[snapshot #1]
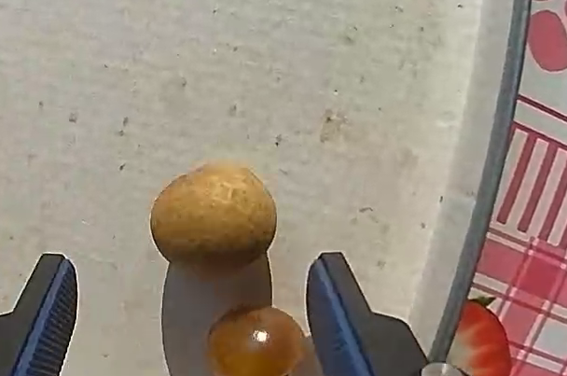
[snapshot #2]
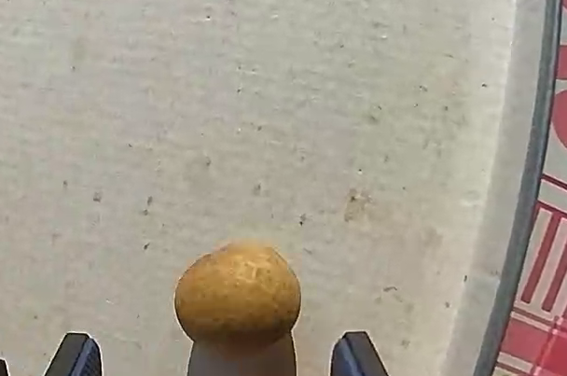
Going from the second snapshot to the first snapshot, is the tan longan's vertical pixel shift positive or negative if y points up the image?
positive
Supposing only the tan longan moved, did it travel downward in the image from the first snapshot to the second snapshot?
yes
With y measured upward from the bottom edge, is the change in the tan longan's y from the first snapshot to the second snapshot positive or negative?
negative
